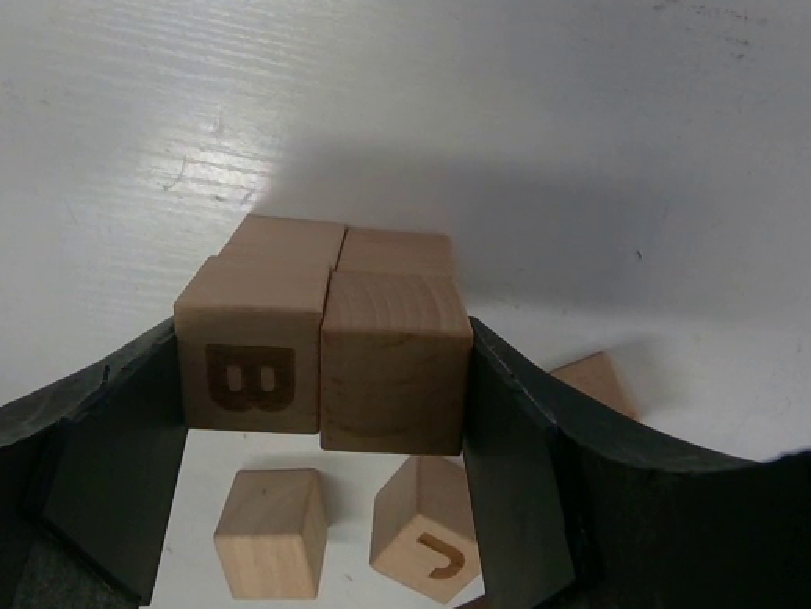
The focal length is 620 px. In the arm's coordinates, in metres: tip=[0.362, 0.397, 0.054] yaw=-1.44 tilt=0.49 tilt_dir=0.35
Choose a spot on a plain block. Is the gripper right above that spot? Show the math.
Plain block: pixel (393, 357)
Spot straight below the gripper: (326, 329)
Offset right in the picture ≈ 0.017 m
Offset up in the picture ≈ 0.008 m, after correcting for the viewing angle (in raw pixels, the point is below the landing spot)
Picture right, in the arm's axes = (cos(yaw), sin(yaw)) = (cos(-1.44), sin(-1.44)) = (0.130, -0.991)
Picture up, in the arm's axes = (-sin(yaw), cos(yaw)) = (0.991, 0.130)
Move = offset right × picture right + offset up × picture up = 0.017 × (0.130, -0.991) + 0.008 × (0.991, 0.130) = (0.010, -0.016) m
Target = tip + move = (0.362, 0.397) + (0.010, -0.016) = (0.372, 0.381) m
Length of the move = √(0.010² + (-0.016)²) = 0.019 m
Lined up (within 0.02 m)? 0.019 < 0.02, so yes
